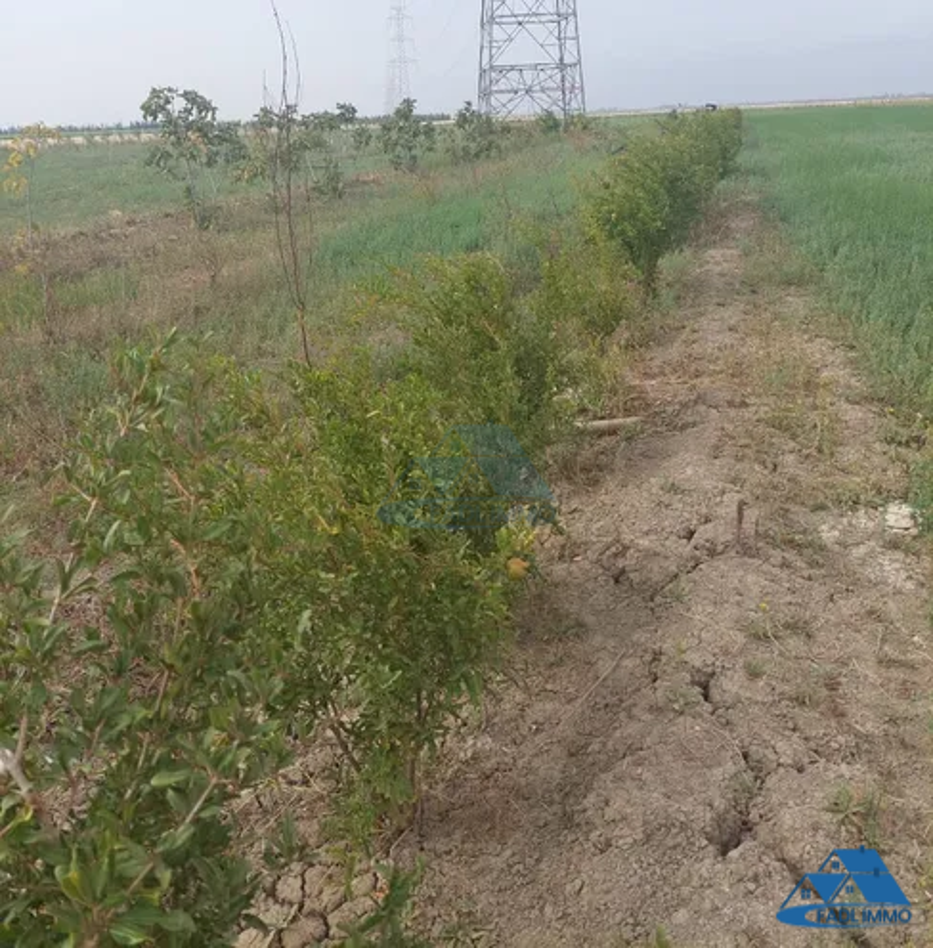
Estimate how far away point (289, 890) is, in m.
2.545
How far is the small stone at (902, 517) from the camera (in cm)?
434.8
